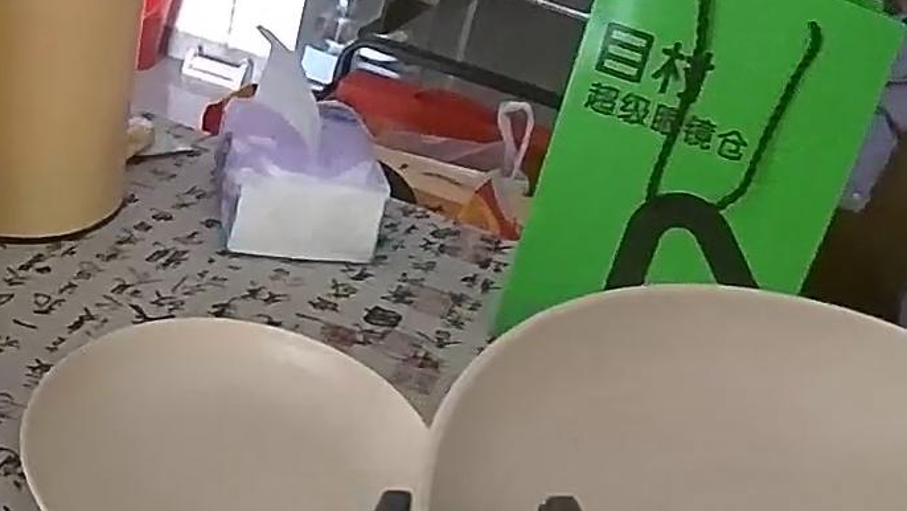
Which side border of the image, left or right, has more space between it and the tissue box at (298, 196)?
right
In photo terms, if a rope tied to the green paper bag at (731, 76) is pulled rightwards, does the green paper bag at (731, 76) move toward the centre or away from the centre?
away from the centre
